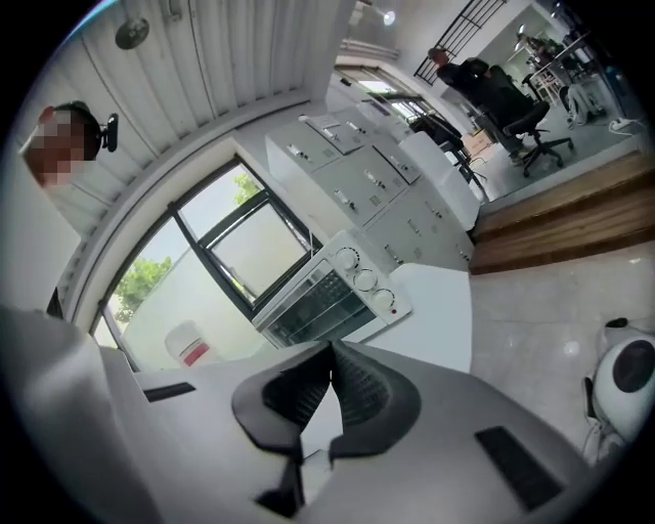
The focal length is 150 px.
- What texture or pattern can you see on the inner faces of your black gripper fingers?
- The inner faces have a fine, grid-like textured pattern.
- The point at [269, 179] from the toaster oven near [333, 291], distance in millimetres?
- 1413 mm
- Tell me the distance between the camera and the point at [192, 296]. (Unit: millimetres)
- 1218 mm
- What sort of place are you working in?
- An indoor office or workshop space
- Which has the larger distance to the camera, the point at [434, 257] or the point at [288, 326]?
- the point at [434, 257]
- From the camera, how far is the toaster oven near [333, 291] in millimetres?
- 400 mm
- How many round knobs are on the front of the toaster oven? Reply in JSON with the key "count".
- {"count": 3}
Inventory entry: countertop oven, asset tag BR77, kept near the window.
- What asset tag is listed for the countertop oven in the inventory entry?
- Asset tag BR77
